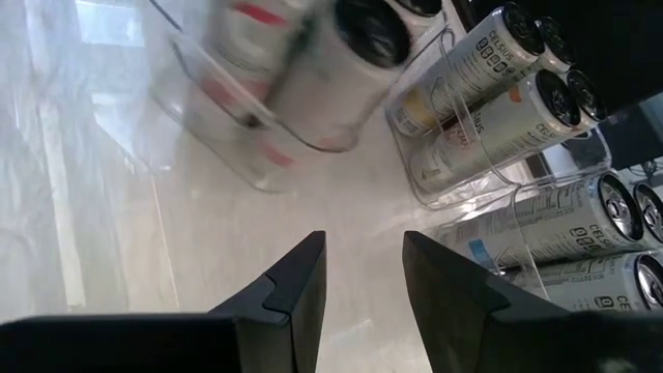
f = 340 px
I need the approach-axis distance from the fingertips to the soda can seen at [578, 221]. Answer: 13.6cm.
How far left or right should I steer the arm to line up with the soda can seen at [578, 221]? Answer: Right by 17.7cm.
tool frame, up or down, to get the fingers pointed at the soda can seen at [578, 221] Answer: Down.
